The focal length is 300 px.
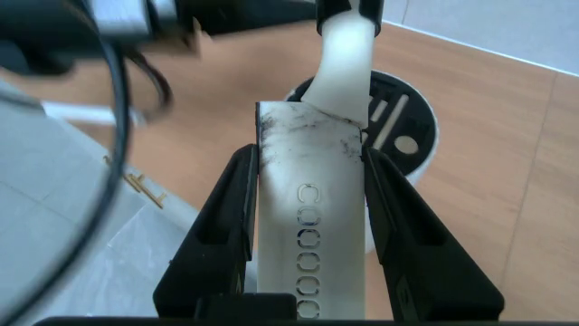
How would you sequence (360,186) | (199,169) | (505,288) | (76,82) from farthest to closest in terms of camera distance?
(76,82) → (199,169) → (505,288) → (360,186)

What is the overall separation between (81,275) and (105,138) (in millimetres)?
1018

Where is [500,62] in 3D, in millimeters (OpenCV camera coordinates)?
(432, -203, 590)

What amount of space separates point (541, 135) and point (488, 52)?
0.669ft

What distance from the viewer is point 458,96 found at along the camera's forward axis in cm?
56.9

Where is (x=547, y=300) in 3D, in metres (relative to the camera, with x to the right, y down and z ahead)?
(0.321, 0.170, 0.359)

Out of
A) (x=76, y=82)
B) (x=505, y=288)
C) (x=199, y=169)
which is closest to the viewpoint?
(x=505, y=288)

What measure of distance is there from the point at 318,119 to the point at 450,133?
46.0cm

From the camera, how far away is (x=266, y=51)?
0.712 meters

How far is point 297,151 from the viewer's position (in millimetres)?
146

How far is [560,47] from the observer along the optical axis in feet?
1.715

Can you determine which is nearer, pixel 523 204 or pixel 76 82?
pixel 523 204

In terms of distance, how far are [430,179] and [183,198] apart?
403mm

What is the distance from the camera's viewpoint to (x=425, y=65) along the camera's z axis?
61.8cm

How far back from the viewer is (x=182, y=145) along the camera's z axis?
21.98 inches

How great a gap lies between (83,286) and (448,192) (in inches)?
57.52

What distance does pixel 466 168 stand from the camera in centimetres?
47.6

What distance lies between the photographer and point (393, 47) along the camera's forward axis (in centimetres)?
64.9

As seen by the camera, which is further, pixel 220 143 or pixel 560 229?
pixel 220 143

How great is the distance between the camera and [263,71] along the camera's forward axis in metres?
0.668

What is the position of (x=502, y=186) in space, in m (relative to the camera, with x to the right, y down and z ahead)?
(0.335, 0.038, 0.453)

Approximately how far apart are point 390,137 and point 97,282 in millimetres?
1449

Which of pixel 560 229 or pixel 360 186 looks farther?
pixel 560 229
